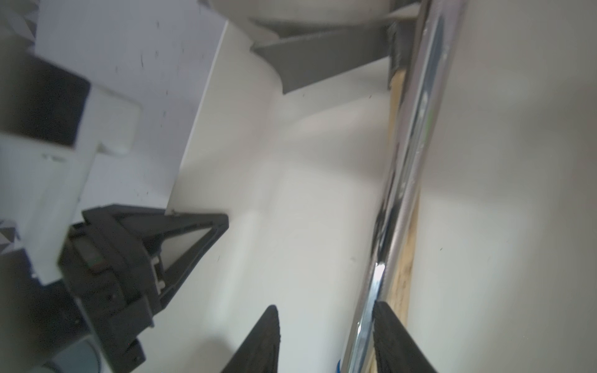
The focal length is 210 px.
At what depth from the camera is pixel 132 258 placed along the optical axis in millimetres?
114

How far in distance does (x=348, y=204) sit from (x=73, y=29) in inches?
16.36

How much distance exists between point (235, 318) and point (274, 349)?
16.4 centimetres

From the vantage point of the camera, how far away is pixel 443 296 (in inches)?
7.04

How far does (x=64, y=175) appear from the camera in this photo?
0.098 meters

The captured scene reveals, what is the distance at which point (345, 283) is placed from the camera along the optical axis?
7.69 inches

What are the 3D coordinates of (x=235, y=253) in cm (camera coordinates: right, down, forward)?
(-7.2, 6.2, 21.9)

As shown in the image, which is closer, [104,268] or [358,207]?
[104,268]

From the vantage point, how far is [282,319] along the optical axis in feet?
0.685

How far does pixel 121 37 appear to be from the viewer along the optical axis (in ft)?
0.853

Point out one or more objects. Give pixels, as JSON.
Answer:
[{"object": "grey blade", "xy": [323, 54]}]

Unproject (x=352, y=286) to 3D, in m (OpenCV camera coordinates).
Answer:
(0.045, 0.083, 0.194)

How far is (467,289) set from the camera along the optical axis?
17.5 cm

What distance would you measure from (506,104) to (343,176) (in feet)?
0.445

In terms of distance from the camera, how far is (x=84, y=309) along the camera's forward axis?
10.1 cm

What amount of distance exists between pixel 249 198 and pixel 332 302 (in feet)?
0.408

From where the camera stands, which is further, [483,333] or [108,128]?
[483,333]

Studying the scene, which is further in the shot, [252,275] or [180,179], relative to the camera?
[252,275]
